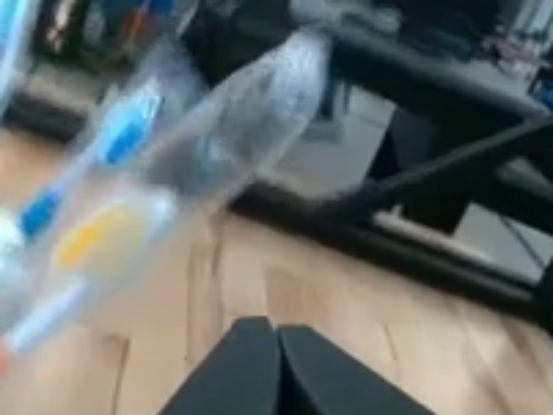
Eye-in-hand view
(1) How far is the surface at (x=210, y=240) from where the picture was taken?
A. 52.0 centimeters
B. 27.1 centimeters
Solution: A
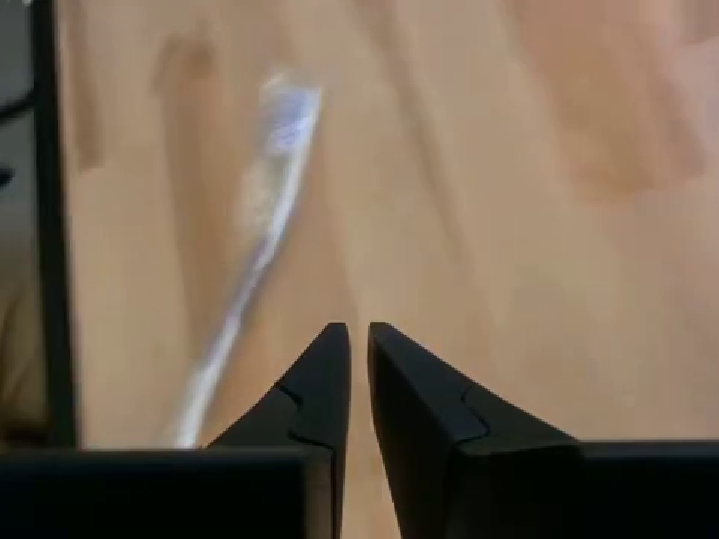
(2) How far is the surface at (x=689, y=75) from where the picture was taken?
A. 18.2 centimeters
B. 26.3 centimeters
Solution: A
